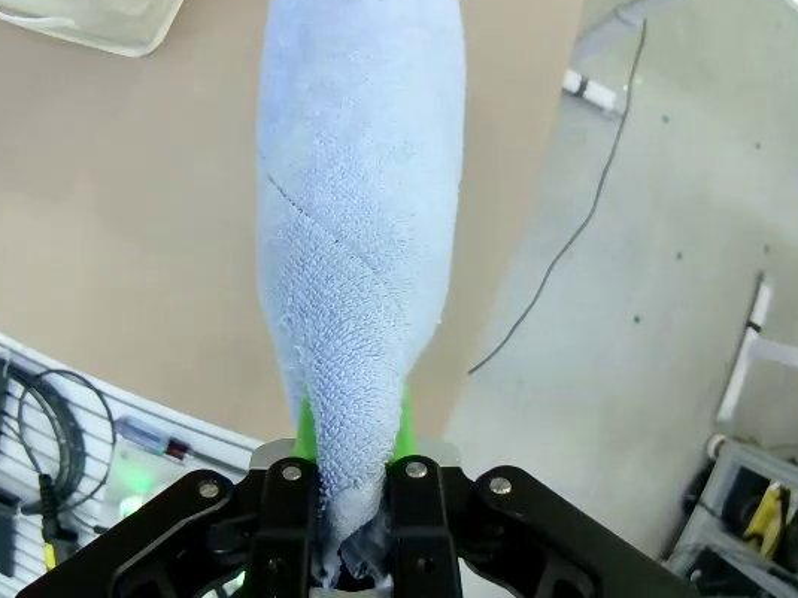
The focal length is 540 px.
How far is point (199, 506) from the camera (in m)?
0.093
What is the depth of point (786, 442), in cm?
152.1
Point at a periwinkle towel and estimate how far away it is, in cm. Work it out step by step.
Position in the image: (361, 179)
Edges: (259, 250), (451, 259)
Span in pixels = √((451 − 259)² + (259 − 250)²) = 192 px
True span ≈ 4.9 cm
Depth = focal length × true span / span in pixels = 540 × 4.9 / 192 = 13.8 cm
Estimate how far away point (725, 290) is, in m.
1.485
